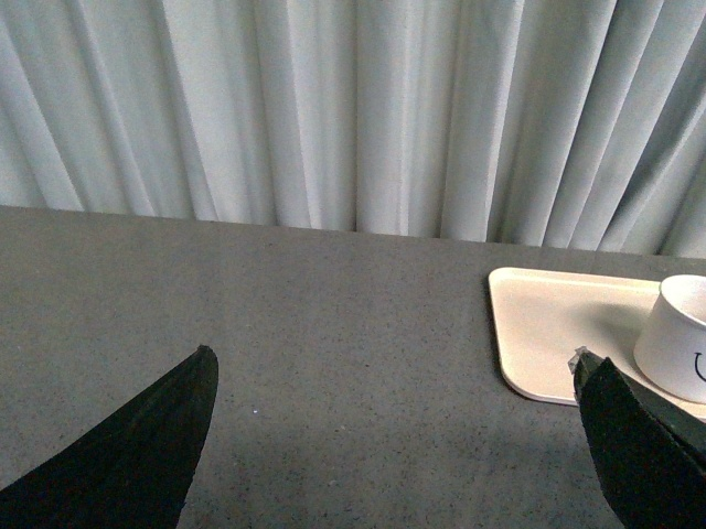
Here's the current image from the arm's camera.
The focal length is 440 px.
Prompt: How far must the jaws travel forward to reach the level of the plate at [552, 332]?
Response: Approx. 31.5 centimeters.

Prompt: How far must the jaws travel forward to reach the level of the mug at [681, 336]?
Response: Approx. 22.5 centimeters.

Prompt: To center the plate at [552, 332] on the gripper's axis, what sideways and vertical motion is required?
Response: Right: 21.7 centimeters; down: 23.7 centimeters.

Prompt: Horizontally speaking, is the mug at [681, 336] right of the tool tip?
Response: Yes.

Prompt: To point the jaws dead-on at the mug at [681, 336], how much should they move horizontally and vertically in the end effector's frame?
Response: Right: 28.1 centimeters; down: 17.2 centimeters.

